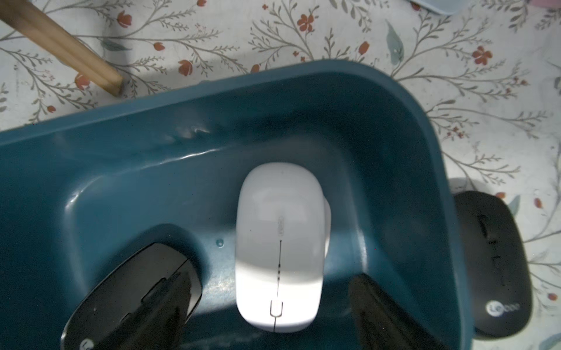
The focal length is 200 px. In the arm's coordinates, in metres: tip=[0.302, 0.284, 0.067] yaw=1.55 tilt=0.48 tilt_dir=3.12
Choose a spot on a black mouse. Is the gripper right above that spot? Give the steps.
Black mouse: at (499, 282)
Spot straight below the gripper: (273, 262)
Gap right in the picture ≈ 0.144 m
Gap up in the picture ≈ -0.014 m
Picture right, in the arm's axes = (cos(yaw), sin(yaw)) = (cos(1.55), sin(1.55)) = (0.021, 1.000)
Picture up, in the arm's axes = (-sin(yaw), cos(yaw)) = (-1.000, 0.021)
Move = gap right × picture right + gap up × picture up = 0.144 × (0.021, 1.000) + (-0.014) × (-1.000, 0.021) = (0.017, 0.144) m
New position = tip + move = (0.302, 0.284) + (0.017, 0.144) = (0.319, 0.428) m
Length of the move = √(0.017² + 0.144²) = 0.145 m
Lined up (within 0.02 m)? 0.145 ≥ 0.02, so no
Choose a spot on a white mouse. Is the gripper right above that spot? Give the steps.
White mouse: at (283, 224)
Spot straight below the gripper: (273, 262)
Gap right in the picture ≈ 0.007 m
Gap up in the picture ≈ 0.021 m
Picture right, in the arm's axes = (cos(yaw), sin(yaw)) = (cos(1.55), sin(1.55)) = (0.021, 1.000)
Picture up, in the arm's axes = (-sin(yaw), cos(yaw)) = (-1.000, 0.021)
Move = gap right × picture right + gap up × picture up = 0.007 × (0.021, 1.000) + 0.021 × (-1.000, 0.021) = (-0.021, 0.007) m
New position = tip + move = (0.302, 0.284) + (-0.021, 0.007) = (0.281, 0.291) m
Length of the move = √((-0.021)² + 0.007²) = 0.022 m
Lined up (within 0.02 m)? 0.022 ≥ 0.02, so no
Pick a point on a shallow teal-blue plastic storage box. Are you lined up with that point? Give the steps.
Shallow teal-blue plastic storage box: at (117, 178)
Spot straight below the gripper: (273, 262)
Gap right in the picture ≈ -0.116 m
Gap up in the picture ≈ 0.046 m
Picture right, in the arm's axes = (cos(yaw), sin(yaw)) = (cos(1.55), sin(1.55)) = (0.021, 1.000)
Picture up, in the arm's axes = (-sin(yaw), cos(yaw)) = (-1.000, 0.021)
Move = gap right × picture right + gap up × picture up = -0.116 × (0.021, 1.000) + 0.046 × (-1.000, 0.021) = (-0.048, -0.115) m
New position = tip + move = (0.302, 0.284) + (-0.048, -0.115) = (0.254, 0.169) m
Length of the move = √((-0.048)² + (-0.115)²) = 0.125 m
Lined up (within 0.02 m)? 0.125 ≥ 0.02, so no
